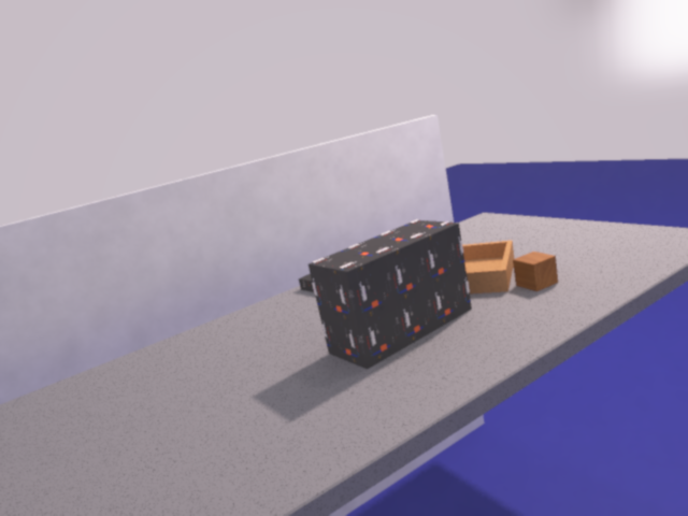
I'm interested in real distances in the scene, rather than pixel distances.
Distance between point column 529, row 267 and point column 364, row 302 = 31 cm
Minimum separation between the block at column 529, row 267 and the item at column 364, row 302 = 11 cm
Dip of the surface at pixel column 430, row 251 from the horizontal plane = 90°
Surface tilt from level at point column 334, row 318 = 90°
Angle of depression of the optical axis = 16°
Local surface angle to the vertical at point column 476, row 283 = 0°
